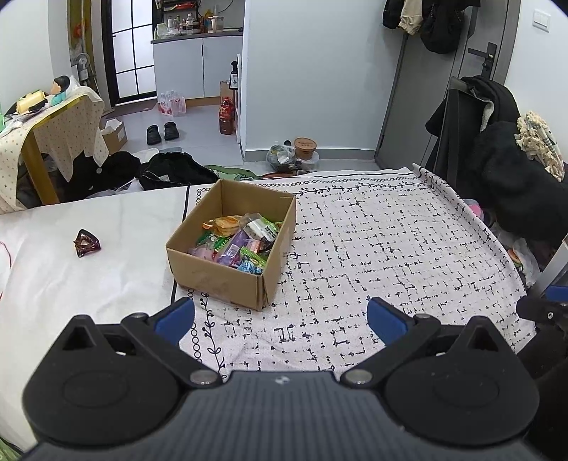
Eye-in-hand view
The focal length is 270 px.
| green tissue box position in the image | not in frame |
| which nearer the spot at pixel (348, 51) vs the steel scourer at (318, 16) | not found |
| distance from the spot at pixel (418, 59) to the patterned cloth at (373, 248) (cm) | 134.2 |
